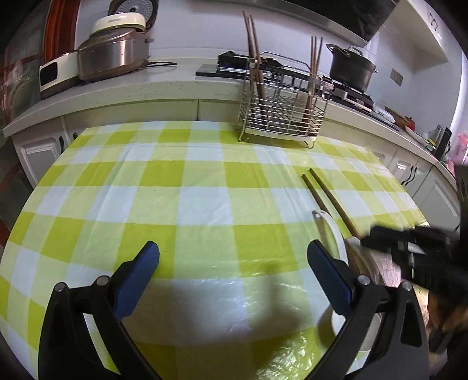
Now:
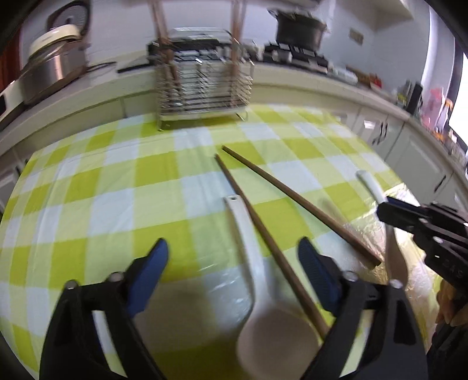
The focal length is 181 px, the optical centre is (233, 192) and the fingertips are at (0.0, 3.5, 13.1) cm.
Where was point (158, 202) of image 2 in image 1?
[255, 205]
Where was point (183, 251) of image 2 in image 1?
[282, 249]
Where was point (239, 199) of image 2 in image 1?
[327, 214]
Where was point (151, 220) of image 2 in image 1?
[249, 219]
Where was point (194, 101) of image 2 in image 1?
[273, 121]
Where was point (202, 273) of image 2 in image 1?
[299, 269]
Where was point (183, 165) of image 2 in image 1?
[270, 177]
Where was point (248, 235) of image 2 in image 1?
[340, 245]
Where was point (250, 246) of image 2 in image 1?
[342, 254]
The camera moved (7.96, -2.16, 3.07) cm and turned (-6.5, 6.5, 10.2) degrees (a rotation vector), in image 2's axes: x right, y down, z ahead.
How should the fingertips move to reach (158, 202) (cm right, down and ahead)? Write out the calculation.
Match in image 1: (255, 205)
Lens distortion: small
Corrected for the turn = (255, 205) rotated by (6.5, -6.5, -10.2) degrees = (235, 182)
Disparity in x = 235 - 158 = 77 px
Pixels from centre = 235 - 233 = 2 px
Depth = (focal length · move right - pixels from centre · move ahead) / disparity = (181 · 7.96 - 2 · 3.07) / 77 = (1440.76 - 6.14) / 77 = 1434.62 / 77 = 18.6 cm
Right of the camera ≈ -8.1 cm
Down from the camera ≈ 1.1 cm
Offset = (right, down, depth) - fingertips = (-8.1, 1.1, 18.6) - (0.0, 3.5, 13.1) = (-8.1, -2.4, 5.5) cm
Between the fingers? no
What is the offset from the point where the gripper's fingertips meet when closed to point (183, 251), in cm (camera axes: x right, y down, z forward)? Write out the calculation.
Match in image 1: (282, 249)
Lens distortion: too large to triangulate
Depth ≈ 14.6 cm
Right of the camera ≈ -4.3 cm
Down from the camera ≈ 5.1 cm
Offset = (right, down, depth) - fingertips = (-4.3, 5.1, 14.6) - (0.0, 3.5, 13.1) = (-4.3, 1.6, 1.5) cm
Between the fingers? no
